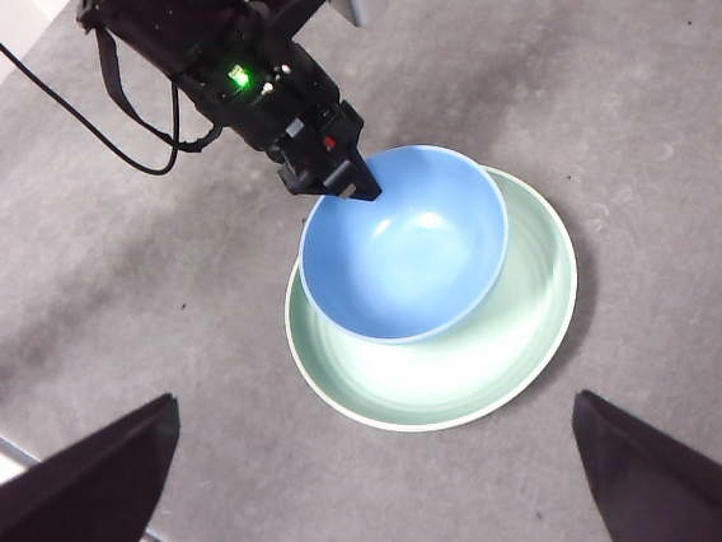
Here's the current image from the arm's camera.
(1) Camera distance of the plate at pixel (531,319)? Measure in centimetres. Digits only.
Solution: 37.0
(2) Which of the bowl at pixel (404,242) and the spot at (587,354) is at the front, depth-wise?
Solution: spot at (587,354)
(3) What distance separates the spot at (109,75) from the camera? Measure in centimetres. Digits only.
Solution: 32.5
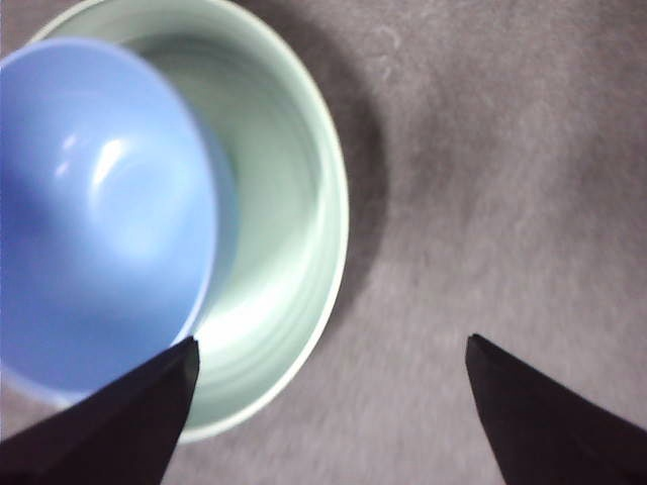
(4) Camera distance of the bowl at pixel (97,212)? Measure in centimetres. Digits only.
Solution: 23.9
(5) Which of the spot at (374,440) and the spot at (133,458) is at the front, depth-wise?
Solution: spot at (133,458)
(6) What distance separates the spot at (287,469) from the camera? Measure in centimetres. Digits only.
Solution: 22.0
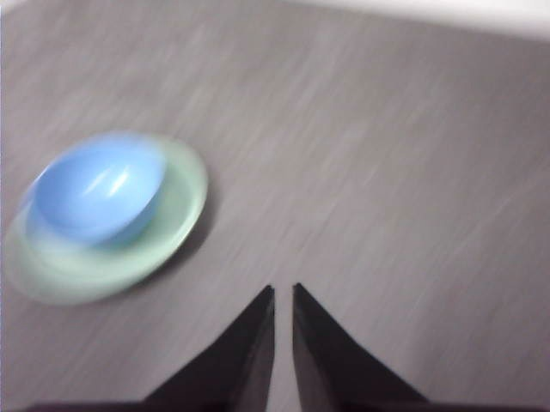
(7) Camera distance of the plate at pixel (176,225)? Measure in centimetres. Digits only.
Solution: 43.4
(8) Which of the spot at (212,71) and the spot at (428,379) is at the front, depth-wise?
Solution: spot at (428,379)
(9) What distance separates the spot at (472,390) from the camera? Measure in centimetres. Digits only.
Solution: 32.7
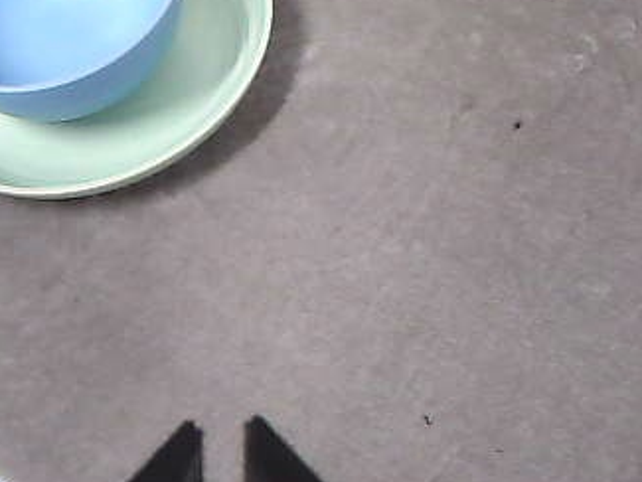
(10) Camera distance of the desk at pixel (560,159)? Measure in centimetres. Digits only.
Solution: 41.1
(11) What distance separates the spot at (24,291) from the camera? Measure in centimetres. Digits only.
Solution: 39.6
